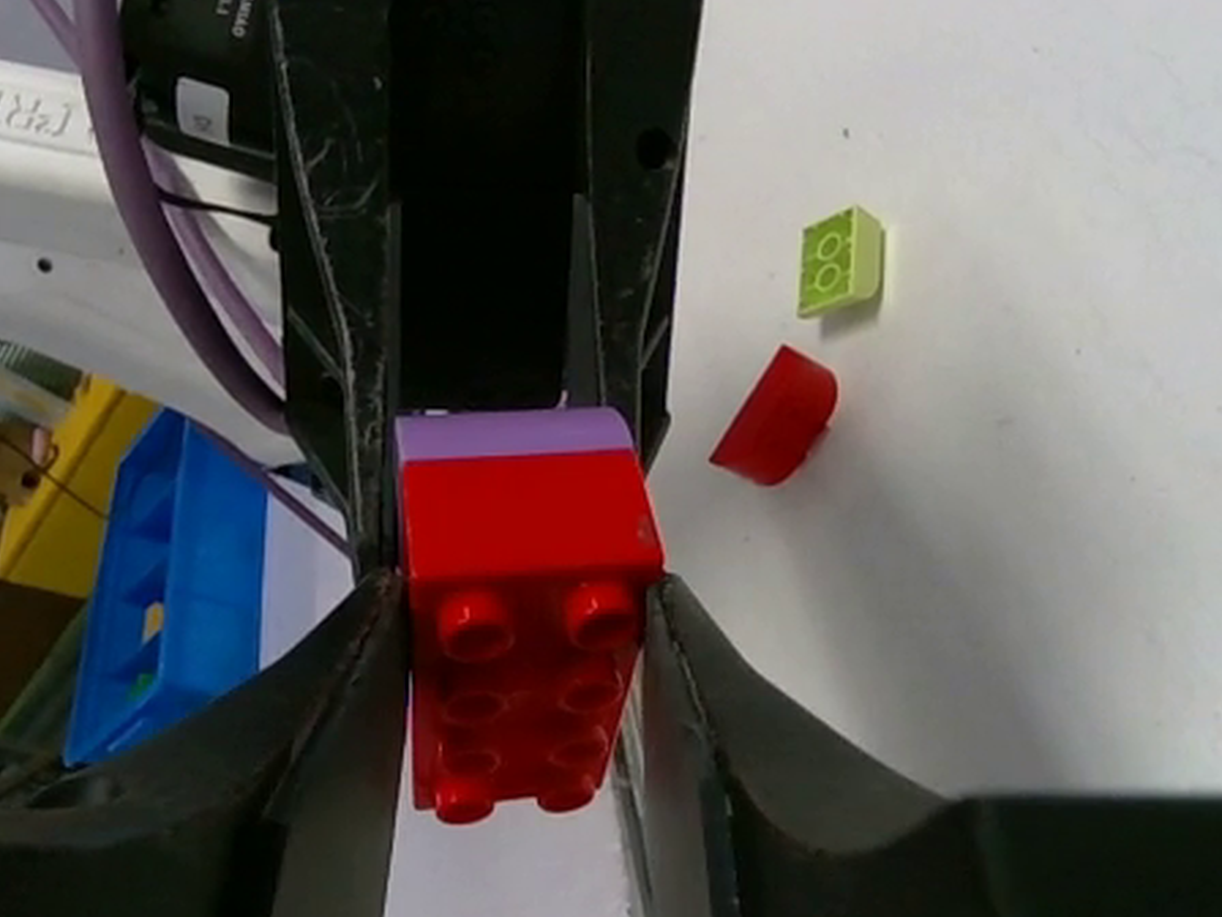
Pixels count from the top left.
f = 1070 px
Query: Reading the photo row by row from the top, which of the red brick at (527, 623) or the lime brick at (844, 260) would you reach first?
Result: the lime brick
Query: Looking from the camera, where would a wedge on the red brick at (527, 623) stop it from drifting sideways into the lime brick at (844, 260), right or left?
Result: right
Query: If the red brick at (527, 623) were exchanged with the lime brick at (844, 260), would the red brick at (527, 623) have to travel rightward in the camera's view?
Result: yes
